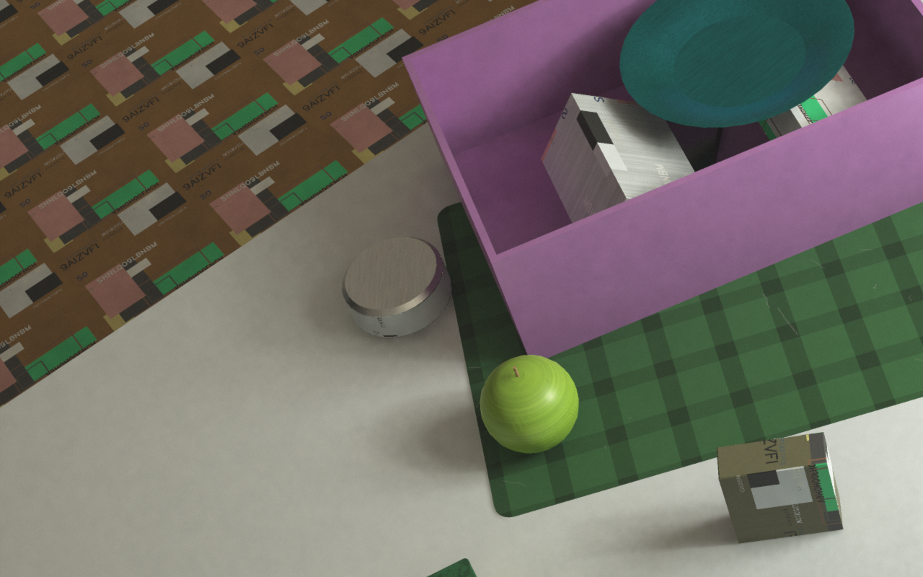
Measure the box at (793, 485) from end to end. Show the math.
Real size ~ 7.5 cm
Opposite edges: (724, 496), (835, 480)
Size in the image = sqrt((835 - 724)**2 + (496 - 480)**2) = 112 px
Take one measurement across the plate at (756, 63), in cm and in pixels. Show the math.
Real size ~ 17.9 cm
Opposite edges: (619, 63), (843, 63)
Size in the image = 843 - 619 = 224 px
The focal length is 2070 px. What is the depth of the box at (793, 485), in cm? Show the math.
Distance from the camera = focal length * real size / size in the image = 2070 * 7.5 / 112 = 138.6 cm
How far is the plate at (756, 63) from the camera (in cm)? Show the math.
Distance from the camera = focal length * real size / size in the image = 2070 * 17.9 / 224 = 165.4 cm
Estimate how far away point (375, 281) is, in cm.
166.4
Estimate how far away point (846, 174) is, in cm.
156.3
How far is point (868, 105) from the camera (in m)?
1.522
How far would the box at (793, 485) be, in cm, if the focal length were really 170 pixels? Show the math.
Distance from the camera = focal length * real size / size in the image = 170 * 7.5 / 112 = 11.4 cm
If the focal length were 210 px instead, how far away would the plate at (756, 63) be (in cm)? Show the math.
Distance from the camera = focal length * real size / size in the image = 210 * 17.9 / 224 = 16.8 cm
